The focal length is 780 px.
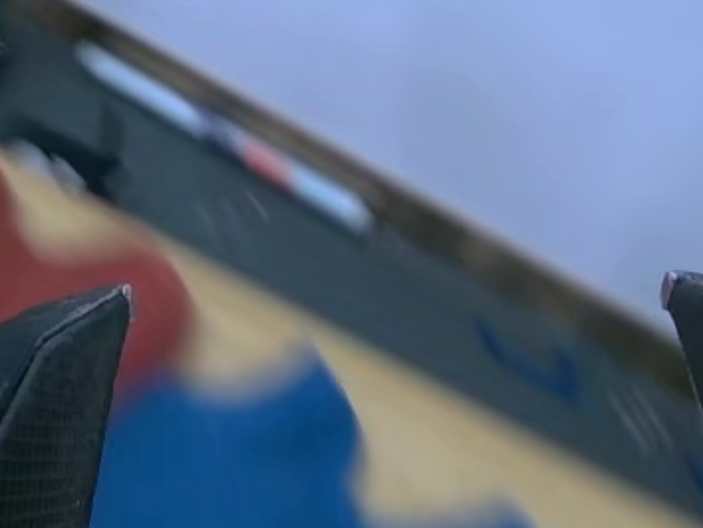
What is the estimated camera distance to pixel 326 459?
287 millimetres

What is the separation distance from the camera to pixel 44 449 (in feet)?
0.25

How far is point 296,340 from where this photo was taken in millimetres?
320

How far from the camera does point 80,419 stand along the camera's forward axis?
8.6 cm

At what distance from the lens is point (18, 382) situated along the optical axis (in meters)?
0.07

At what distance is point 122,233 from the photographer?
0.34 m

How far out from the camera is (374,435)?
0.982ft
